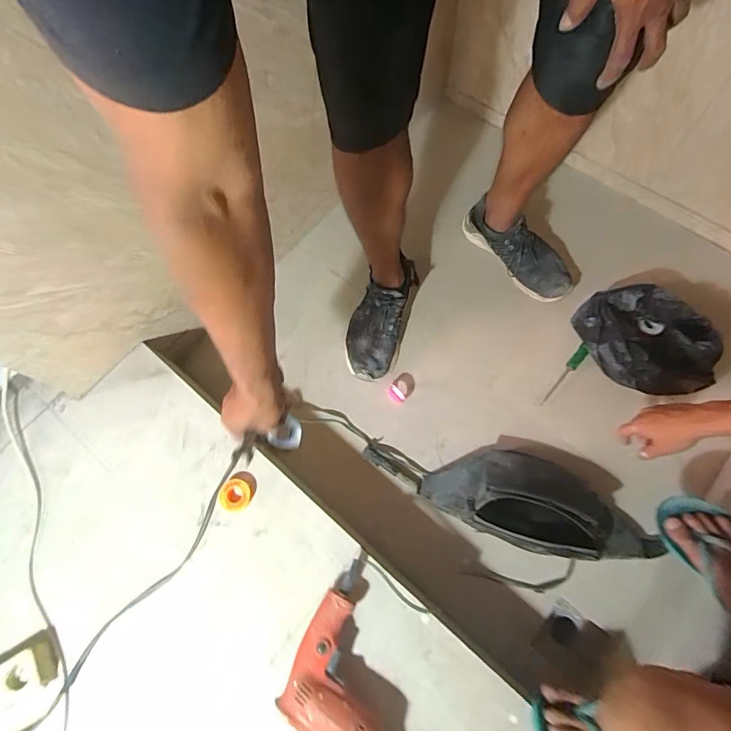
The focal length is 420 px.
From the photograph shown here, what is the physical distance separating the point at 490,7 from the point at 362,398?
2.880 ft

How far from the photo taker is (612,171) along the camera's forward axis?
99.1 cm

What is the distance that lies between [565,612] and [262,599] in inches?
21.43

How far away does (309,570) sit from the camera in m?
0.685

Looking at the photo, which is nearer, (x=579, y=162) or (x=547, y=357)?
(x=547, y=357)

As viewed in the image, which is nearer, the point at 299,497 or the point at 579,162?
the point at 299,497

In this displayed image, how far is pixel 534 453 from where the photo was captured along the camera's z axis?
83.7 cm

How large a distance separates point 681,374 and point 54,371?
1.148m

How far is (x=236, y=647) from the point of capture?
2.155 feet

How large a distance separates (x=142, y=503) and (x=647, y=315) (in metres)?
1.041

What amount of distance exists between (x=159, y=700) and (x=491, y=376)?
0.813m

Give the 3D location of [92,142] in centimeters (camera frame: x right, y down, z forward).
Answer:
(-34.7, -28.4, 53.8)

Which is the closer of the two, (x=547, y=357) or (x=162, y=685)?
(x=162, y=685)

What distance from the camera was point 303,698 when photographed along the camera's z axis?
0.582 meters

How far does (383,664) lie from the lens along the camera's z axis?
2.078 feet

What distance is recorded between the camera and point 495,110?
3.608 ft

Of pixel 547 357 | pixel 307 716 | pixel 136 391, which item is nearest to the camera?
pixel 307 716

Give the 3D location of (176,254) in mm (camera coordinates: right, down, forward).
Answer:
(-141, -82, 315)

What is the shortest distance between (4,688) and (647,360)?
1.196 metres

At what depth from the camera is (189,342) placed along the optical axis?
37.79 inches

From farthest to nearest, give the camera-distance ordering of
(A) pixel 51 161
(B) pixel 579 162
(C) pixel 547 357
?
(B) pixel 579 162 → (C) pixel 547 357 → (A) pixel 51 161

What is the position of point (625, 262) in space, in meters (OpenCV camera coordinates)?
(0.615, -0.243, 1.000)

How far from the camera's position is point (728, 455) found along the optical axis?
77.8cm
